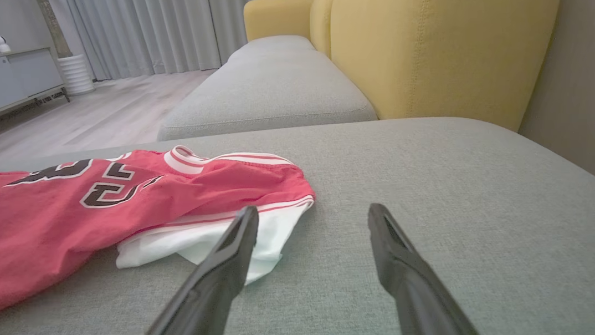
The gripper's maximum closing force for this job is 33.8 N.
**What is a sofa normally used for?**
It is normally used for sitting or lounging on.

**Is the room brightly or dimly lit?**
Brightly lit

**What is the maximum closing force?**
The maximum closing force is 33.8 N.

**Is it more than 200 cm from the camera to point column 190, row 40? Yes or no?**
yes

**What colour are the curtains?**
Grey

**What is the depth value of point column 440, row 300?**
6.4 cm

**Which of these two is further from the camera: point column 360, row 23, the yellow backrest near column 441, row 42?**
point column 360, row 23

